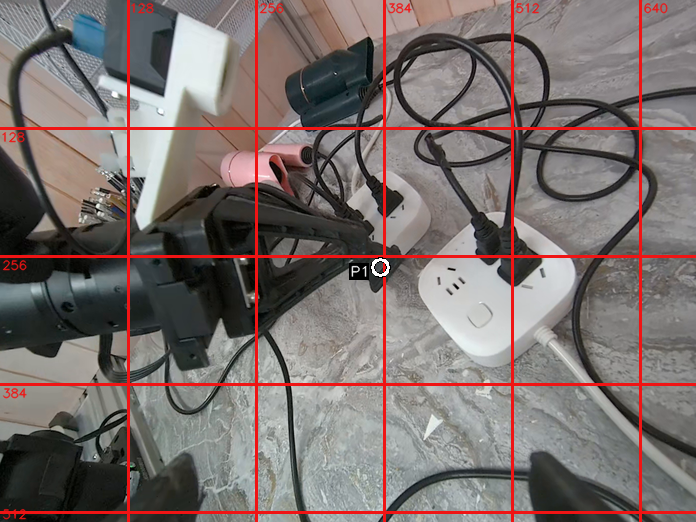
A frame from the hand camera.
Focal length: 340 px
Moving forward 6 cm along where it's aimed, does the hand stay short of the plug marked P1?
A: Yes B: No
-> A
